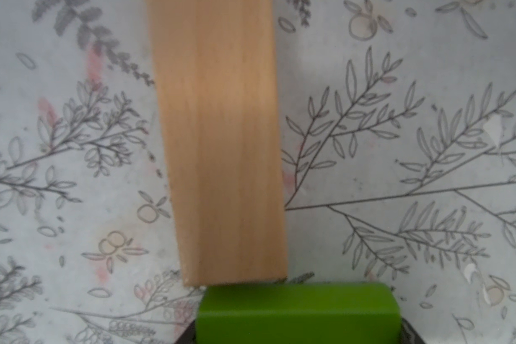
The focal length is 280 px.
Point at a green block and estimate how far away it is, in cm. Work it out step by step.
Location: (287, 342)
Edges: (196, 343), (397, 339)
Span in the image = sqrt((397 - 196)^2 + (343 - 339)^2) = 201 px
Physical span ≈ 5.9 cm
Depth = focal length * physical span / span in the image = 280 * 5.9 / 201 = 8.2 cm
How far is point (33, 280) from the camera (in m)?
0.090
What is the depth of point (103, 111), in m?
0.082
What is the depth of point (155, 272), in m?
0.092
